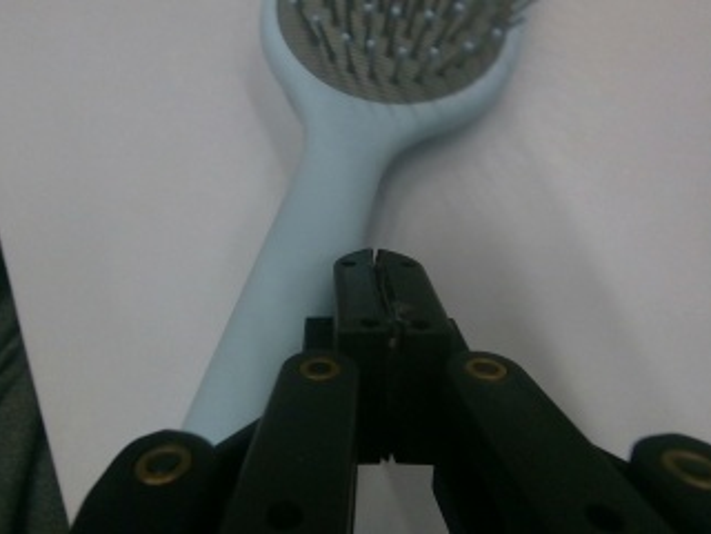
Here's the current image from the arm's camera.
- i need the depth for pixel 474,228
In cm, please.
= 14
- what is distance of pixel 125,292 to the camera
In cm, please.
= 12
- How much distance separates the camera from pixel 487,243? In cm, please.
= 13
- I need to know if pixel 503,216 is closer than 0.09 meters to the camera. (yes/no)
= No.
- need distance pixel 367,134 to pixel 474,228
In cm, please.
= 4
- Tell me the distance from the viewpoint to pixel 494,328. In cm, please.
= 13
